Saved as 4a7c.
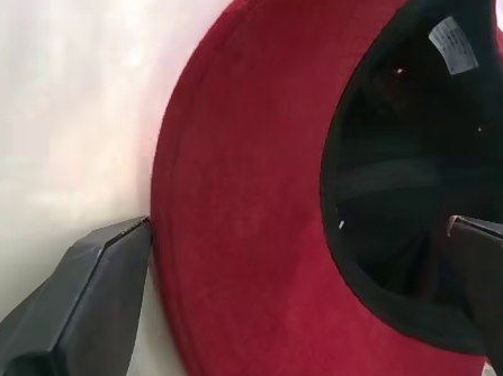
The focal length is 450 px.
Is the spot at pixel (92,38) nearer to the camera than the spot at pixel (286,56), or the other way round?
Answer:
spot at pixel (92,38)
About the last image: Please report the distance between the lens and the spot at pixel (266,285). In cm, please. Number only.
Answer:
13.2
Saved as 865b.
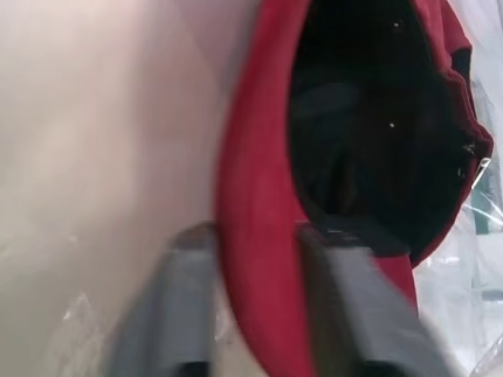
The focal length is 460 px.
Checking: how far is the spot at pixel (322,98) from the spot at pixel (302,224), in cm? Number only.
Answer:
6.8
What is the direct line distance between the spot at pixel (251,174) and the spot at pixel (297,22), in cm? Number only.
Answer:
4.0
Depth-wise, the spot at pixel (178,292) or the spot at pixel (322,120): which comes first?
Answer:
spot at pixel (178,292)
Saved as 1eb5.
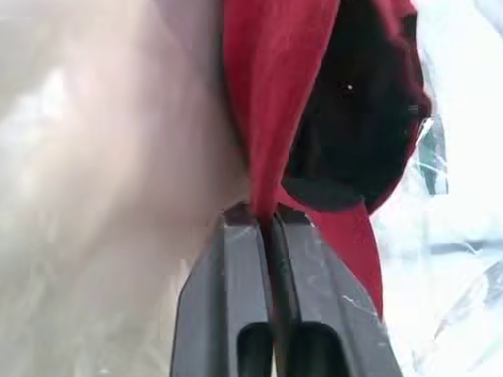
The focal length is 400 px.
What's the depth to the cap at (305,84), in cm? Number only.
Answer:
8.7
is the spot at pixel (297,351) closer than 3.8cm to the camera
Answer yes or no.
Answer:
no
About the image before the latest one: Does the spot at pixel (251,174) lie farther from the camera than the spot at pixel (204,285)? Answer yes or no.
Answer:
yes
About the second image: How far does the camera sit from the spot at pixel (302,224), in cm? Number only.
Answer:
10.7
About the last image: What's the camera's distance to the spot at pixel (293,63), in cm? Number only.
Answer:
8.8
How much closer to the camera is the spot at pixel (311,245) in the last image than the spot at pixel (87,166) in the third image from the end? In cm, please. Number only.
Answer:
2.7
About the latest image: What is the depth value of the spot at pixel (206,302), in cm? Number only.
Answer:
6.4
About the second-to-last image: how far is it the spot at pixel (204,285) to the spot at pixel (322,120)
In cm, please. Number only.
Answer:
10.2
